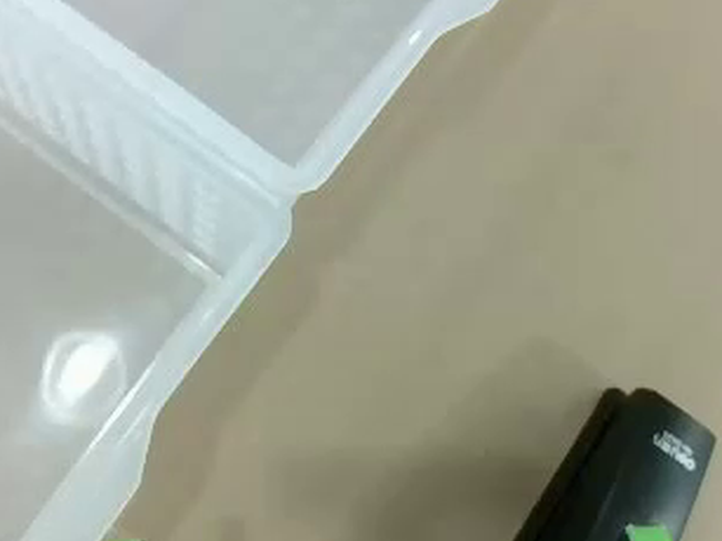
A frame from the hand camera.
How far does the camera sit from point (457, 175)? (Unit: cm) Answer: It's roughly 28.0 cm from the lens.
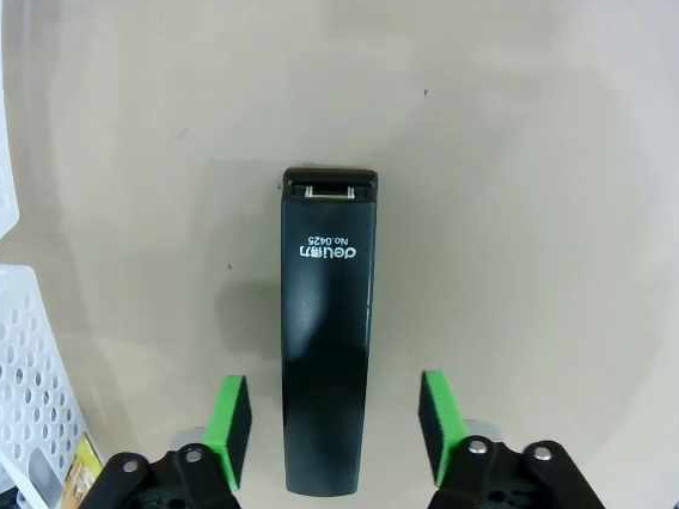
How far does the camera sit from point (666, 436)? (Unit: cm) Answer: It's roughly 22.5 cm from the lens.
